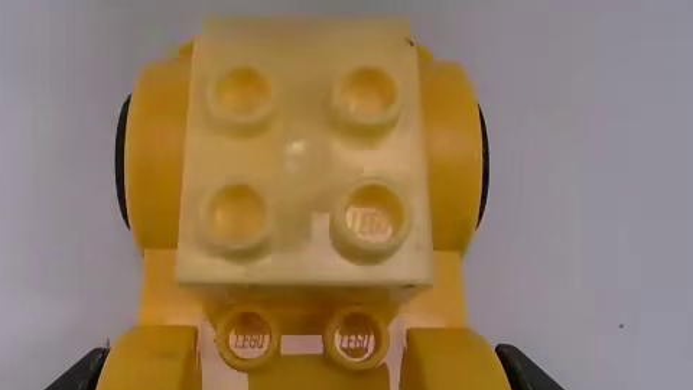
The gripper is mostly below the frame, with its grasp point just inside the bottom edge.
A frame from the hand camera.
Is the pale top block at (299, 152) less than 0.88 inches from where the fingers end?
Nope.
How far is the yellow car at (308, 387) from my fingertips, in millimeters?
14
